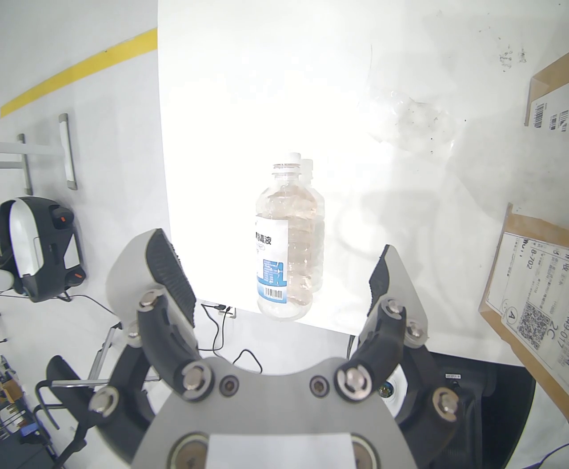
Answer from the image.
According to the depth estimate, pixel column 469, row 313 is 22 cm from the camera.
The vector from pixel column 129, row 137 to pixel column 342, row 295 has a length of 135 cm.
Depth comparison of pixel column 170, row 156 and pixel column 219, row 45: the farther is pixel column 170, row 156.
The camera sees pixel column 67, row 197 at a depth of 138 cm.
